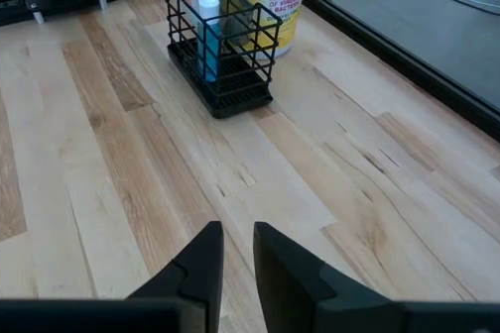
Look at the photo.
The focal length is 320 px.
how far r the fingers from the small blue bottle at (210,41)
31.0 cm
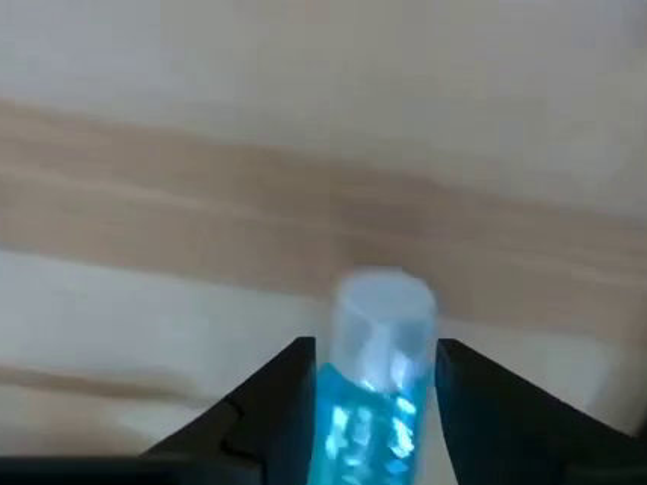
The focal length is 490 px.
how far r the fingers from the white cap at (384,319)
1.1 cm
